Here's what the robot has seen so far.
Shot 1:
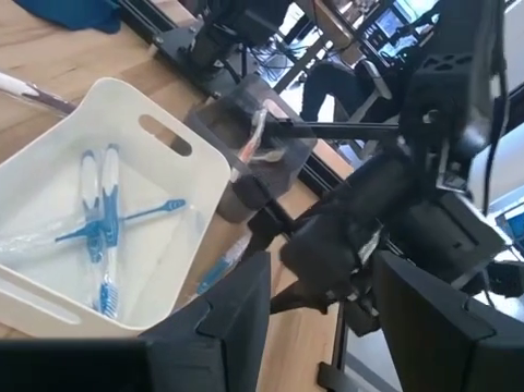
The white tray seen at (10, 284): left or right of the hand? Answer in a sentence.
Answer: With respect to the fingers, the white tray seen at (10, 284) is located on the left.
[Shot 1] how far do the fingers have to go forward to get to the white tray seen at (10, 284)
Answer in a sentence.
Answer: Looking down the gripper's axis, the fingertips are behind the white tray seen at (10, 284) by 62 millimeters.
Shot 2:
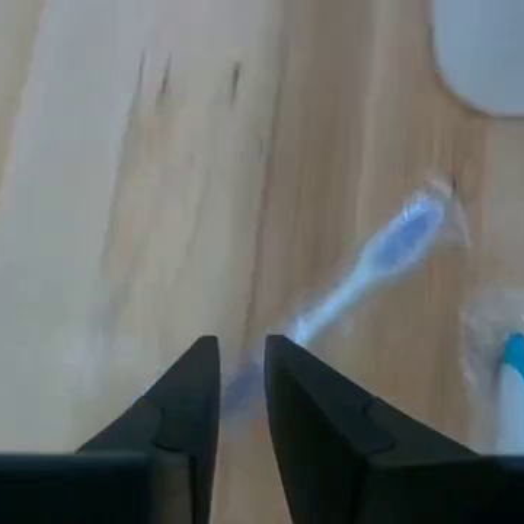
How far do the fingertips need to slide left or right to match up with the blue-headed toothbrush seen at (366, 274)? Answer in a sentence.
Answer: The left/right displacement of the blue-headed toothbrush seen at (366, 274) relative to the tool tip is 45 millimeters right.
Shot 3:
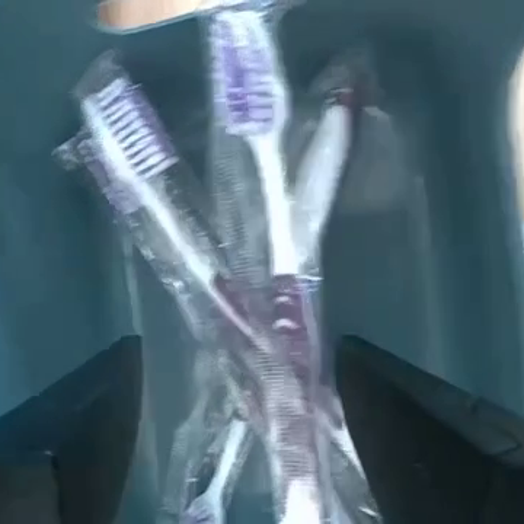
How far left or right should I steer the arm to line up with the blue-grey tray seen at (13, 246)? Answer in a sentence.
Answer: The lateral move that lines the hand up with the blue-grey tray seen at (13, 246) is 67 millimeters left.
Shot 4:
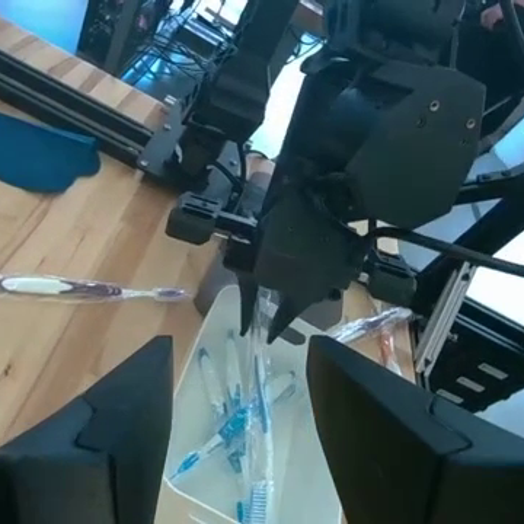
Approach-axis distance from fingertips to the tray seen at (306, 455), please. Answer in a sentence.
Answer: The tray seen at (306, 455) lies ahead of the gripper tips, along the gripper axis, by 251 millimeters.
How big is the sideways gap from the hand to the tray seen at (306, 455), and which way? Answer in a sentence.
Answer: The lateral offset of the tray seen at (306, 455) from the gripper fingertips is 82 millimeters right.
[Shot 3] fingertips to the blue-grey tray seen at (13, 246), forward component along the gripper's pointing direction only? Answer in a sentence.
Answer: Along where the gripper points, the separation between its tips and the blue-grey tray seen at (13, 246) is 37 millimeters.
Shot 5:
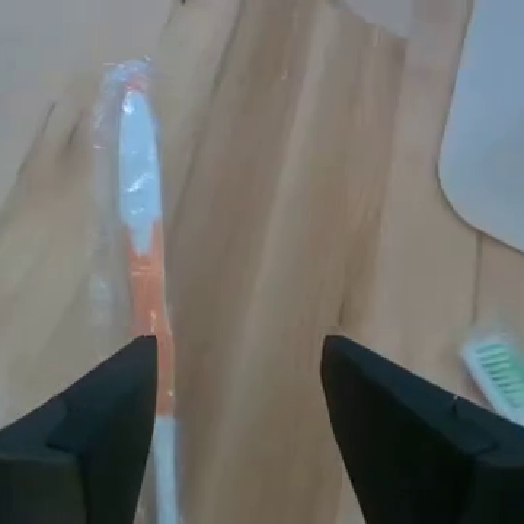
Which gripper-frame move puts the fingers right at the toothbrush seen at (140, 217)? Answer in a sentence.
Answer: Using the gripper's own axes, the move from the fingertips to the toothbrush seen at (140, 217) is 33 millimeters left, 16 millimeters up and 61 millimeters forward.
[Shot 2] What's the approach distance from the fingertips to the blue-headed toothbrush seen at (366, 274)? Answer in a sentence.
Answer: The along-axis distance from the fingertips to the blue-headed toothbrush seen at (366, 274) works out to 55 millimeters.
